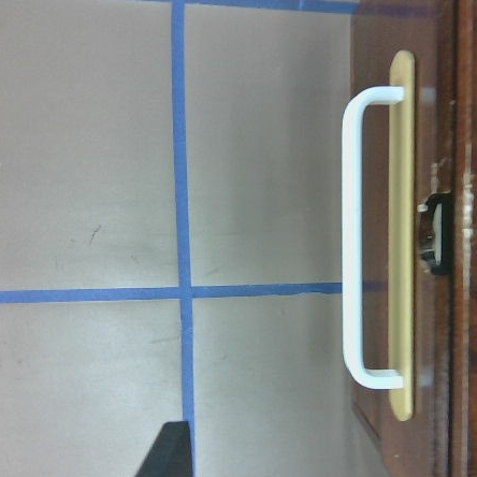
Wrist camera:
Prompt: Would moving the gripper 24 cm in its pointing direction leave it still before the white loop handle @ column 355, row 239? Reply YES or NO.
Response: NO

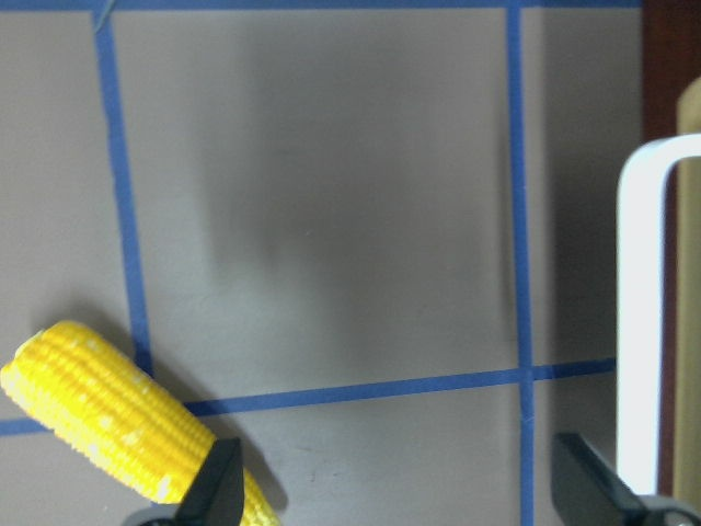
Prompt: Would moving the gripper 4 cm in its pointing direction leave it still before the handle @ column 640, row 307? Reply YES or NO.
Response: NO

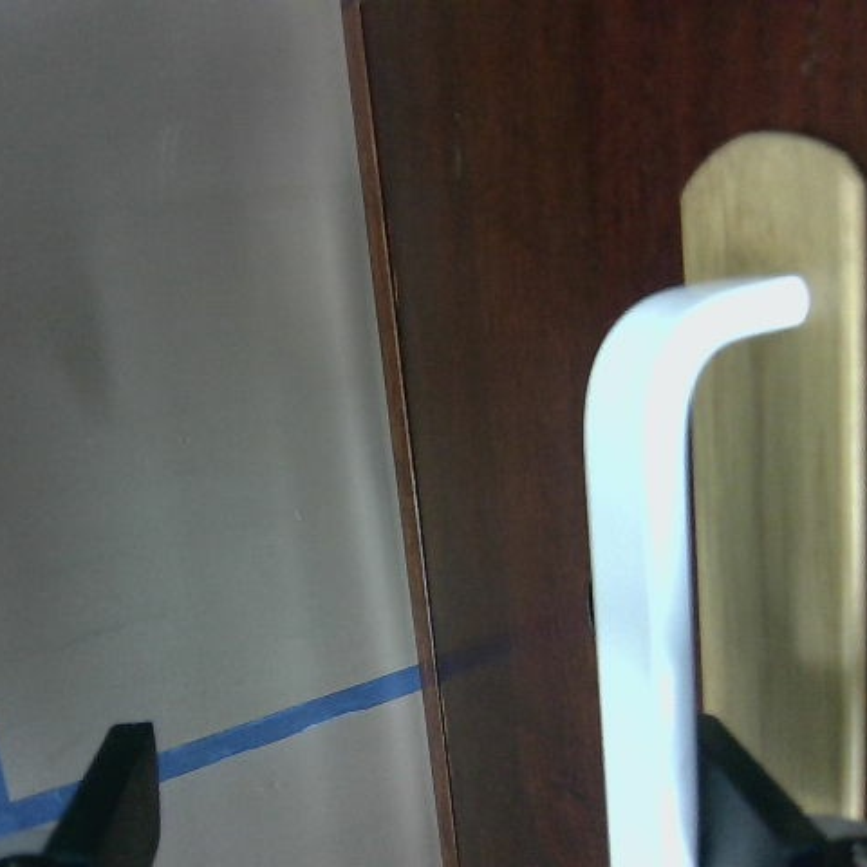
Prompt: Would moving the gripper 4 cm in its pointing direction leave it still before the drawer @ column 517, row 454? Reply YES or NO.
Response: YES

